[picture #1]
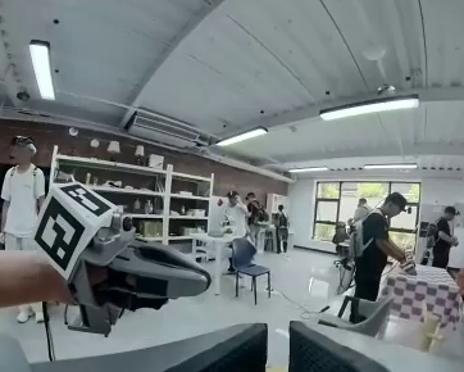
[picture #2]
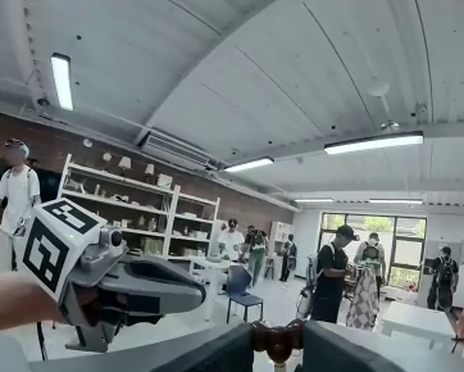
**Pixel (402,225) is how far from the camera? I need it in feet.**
12.6

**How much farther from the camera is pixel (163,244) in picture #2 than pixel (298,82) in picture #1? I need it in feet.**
4.5

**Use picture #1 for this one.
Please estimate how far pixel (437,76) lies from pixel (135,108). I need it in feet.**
13.4

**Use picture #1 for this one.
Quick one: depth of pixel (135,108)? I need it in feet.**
10.2

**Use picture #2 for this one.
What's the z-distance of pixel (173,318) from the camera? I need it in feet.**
7.5

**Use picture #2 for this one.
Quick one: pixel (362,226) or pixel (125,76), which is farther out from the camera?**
pixel (362,226)

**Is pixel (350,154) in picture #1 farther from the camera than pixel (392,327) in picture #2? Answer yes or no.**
yes

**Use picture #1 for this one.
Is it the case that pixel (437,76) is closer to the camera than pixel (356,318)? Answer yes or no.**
no

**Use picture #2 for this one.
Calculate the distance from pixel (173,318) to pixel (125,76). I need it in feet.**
10.5

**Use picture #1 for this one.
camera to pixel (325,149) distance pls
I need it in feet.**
14.0

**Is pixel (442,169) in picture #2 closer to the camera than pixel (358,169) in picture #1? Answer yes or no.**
yes

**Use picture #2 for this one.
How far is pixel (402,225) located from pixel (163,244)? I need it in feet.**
19.4

